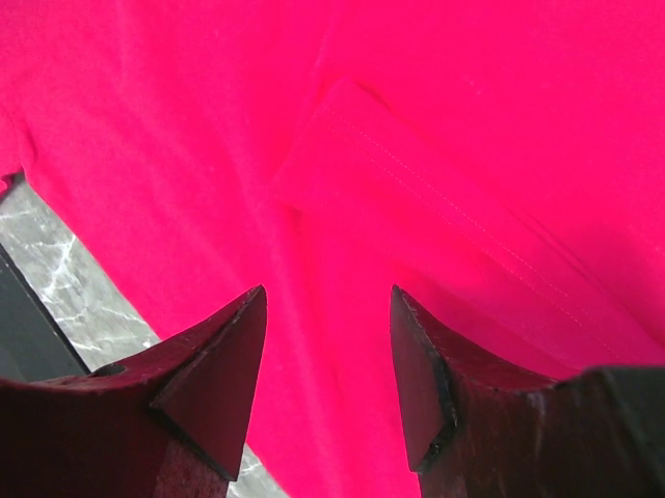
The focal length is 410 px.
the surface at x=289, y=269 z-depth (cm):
22.6
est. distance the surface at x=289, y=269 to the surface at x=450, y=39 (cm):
13.6
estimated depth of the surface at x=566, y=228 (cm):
17.2
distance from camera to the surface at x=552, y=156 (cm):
16.6
